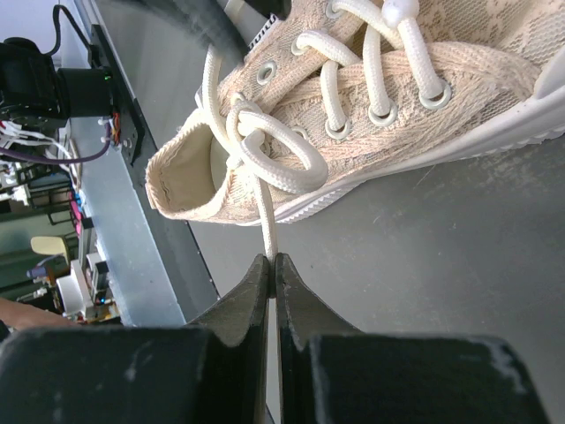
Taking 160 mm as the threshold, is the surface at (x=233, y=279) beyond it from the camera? yes
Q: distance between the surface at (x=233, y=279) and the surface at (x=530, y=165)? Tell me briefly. Roughly 265 mm.
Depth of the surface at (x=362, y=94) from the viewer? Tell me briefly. Roughly 109 mm.
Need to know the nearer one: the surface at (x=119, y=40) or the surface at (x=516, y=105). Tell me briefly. The surface at (x=516, y=105) is in front.
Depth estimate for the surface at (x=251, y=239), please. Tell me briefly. That's 295 mm.
